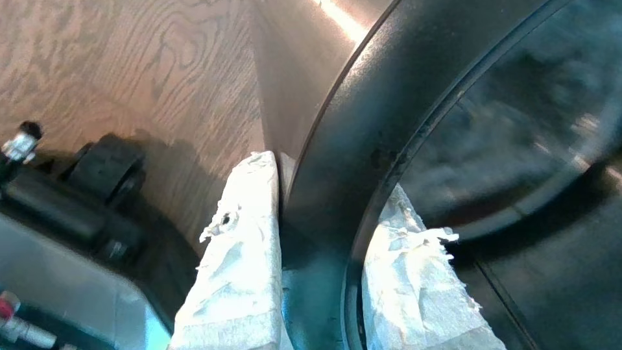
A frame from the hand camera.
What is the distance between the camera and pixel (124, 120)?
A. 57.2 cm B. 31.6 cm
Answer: A.
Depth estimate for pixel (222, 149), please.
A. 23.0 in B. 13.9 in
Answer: A.
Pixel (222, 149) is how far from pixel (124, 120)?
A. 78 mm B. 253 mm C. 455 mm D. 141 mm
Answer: D.
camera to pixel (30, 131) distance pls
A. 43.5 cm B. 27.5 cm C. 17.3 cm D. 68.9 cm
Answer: A.
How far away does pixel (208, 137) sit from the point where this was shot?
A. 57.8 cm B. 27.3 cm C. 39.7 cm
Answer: A.
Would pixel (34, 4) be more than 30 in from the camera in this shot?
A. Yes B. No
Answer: B.
